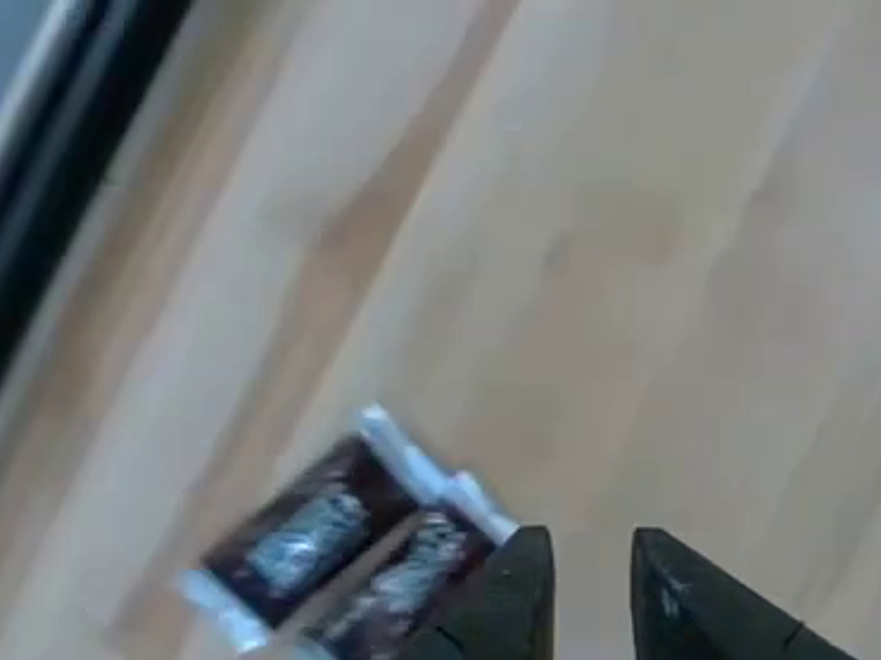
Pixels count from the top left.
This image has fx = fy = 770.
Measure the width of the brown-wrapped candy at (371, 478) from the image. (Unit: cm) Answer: 2.8
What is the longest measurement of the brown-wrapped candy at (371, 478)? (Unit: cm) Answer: 7.8
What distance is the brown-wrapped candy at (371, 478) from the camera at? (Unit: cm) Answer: 22.2
